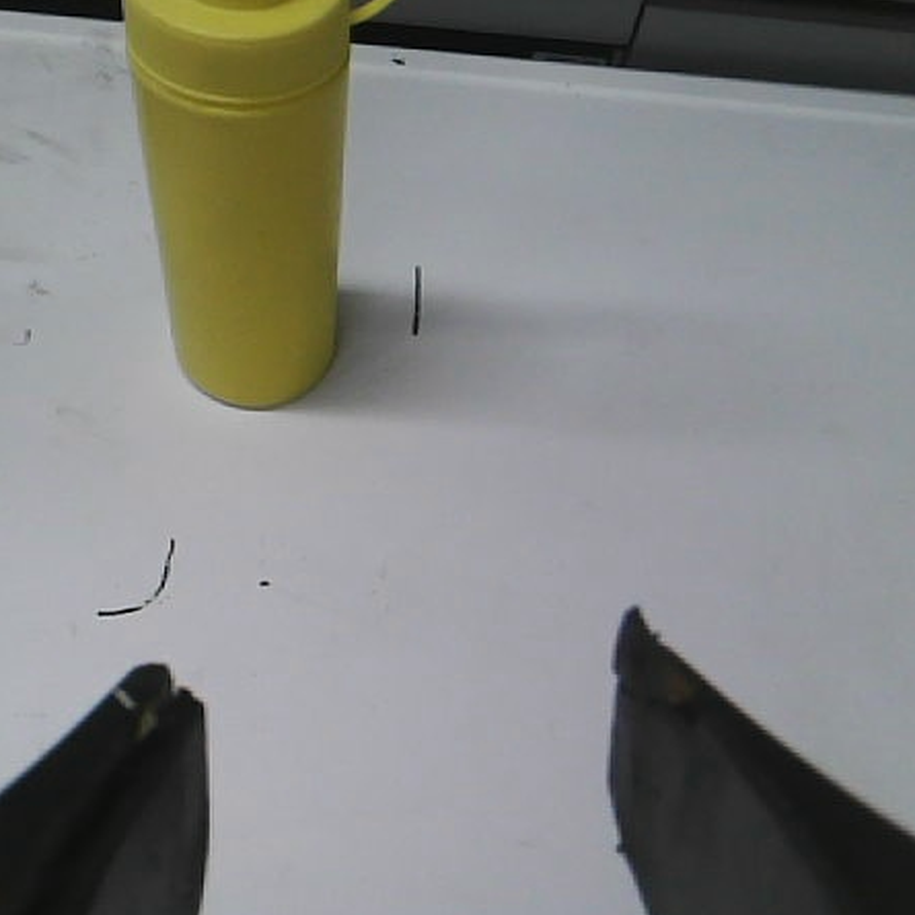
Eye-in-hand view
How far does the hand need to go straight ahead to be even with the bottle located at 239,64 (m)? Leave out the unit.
0.184
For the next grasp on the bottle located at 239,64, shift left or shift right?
left
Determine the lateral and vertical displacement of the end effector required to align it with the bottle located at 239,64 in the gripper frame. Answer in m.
0.041 to the left and 0.073 up
